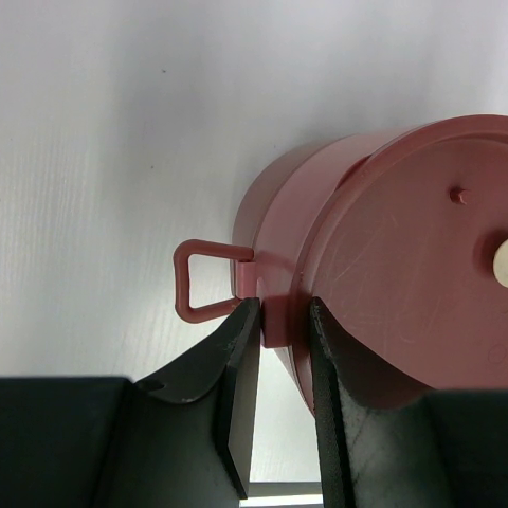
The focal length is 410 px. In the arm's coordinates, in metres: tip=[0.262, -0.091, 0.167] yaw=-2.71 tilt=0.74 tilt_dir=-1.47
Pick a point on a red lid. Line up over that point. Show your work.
Red lid: pixel (412, 233)
Where the gripper would land: (282, 307)
Gap right in the image ≈ 0.048 m
Gap up in the image ≈ 0.025 m
Image right, in the arm's axes = (cos(yaw), sin(yaw)) = (cos(-2.71), sin(-2.71)) = (-0.908, -0.418)
Image up, in the arm's axes = (-sin(yaw), cos(yaw)) = (0.418, -0.908)
Move = gap right × image right + gap up × image up = 0.048 × (-0.908, -0.418) + 0.025 × (0.418, -0.908) = (-0.033, -0.043) m
New position = tip + move = (0.262, -0.091) + (-0.033, -0.043) = (0.229, -0.134) m
Distance to move = √((-0.033)² + (-0.043)²) = 0.054 m
Lined up before the move (within 0.02 m)? 0.054 ≥ 0.02, so no
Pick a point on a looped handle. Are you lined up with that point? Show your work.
Looped handle: pixel (202, 248)
Where the gripper would land: (282, 307)
Gap right in the image ≈ -0.024 m
Gap up in the image ≈ 0.015 m
Image right, in the arm's axes = (cos(yaw), sin(yaw)) = (cos(-2.71), sin(-2.71)) = (-0.908, -0.418)
Image up, in the arm's axes = (-sin(yaw), cos(yaw)) = (0.418, -0.908)
Move = gap right × image right + gap up × image up = -0.024 × (-0.908, -0.418) + 0.015 × (0.418, -0.908) = (0.028, -0.004) m
New position = tip + move = (0.262, -0.091) + (0.028, -0.004) = (0.290, -0.095) m
Distance to move = √(0.028² + (-0.004)²) = 0.028 m
Lined up (within 0.02 m)? 0.028 ≥ 0.02, so no
